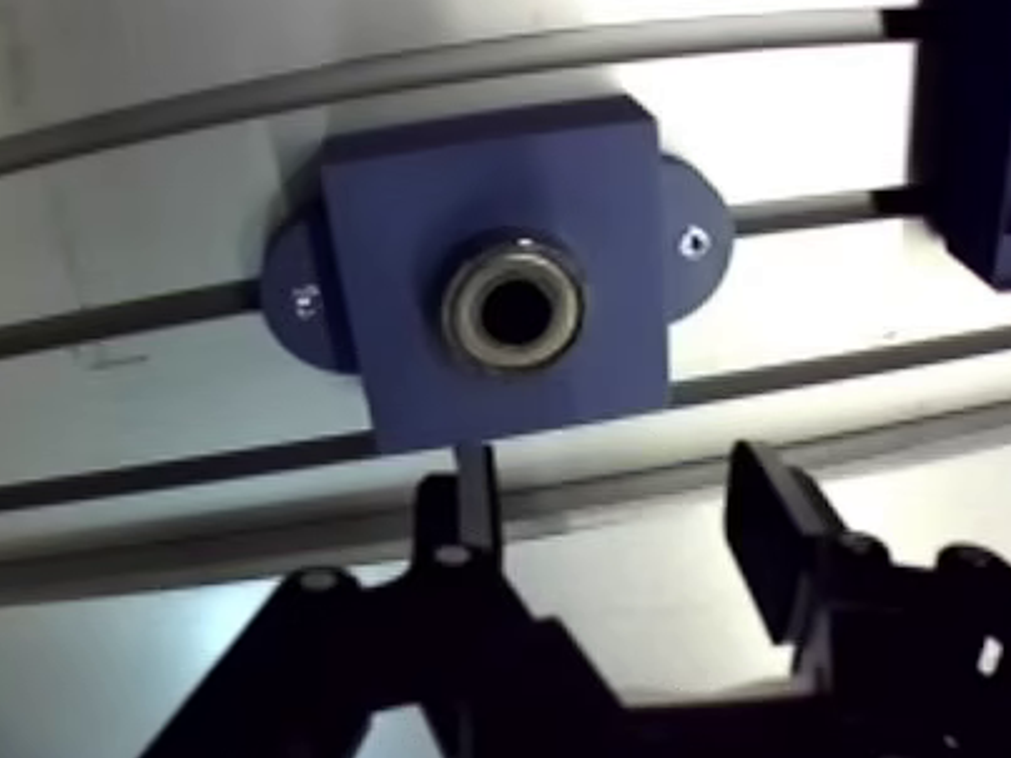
the metal bearing depth from viewpoint: 8.5 in
true width of the metal bearing: 1.2 in
